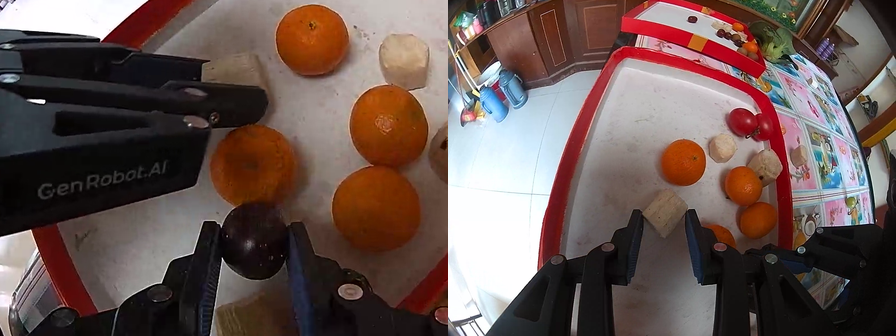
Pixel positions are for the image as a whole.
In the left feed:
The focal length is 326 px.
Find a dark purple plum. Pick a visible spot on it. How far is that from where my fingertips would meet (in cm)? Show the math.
Where the fingertips would meet: at (253, 237), depth ≈ 12.9 cm
Dark purple plum: at (255, 242), depth ≈ 11.0 cm
Forward = object depth - fingertip depth = 11.0 - 12.9 = -1.9 cm
Right of the fingertips ≈ 0.1 cm
Down from the fingertips ≈ -0.4 cm
Straight-line distance = √(forward² + right² + down²) = √((-1.9)² + 0.1² + (-0.4)²) = 1.9 cm
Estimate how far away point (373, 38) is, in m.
0.164
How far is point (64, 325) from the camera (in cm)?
6.2
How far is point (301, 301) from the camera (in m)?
0.082
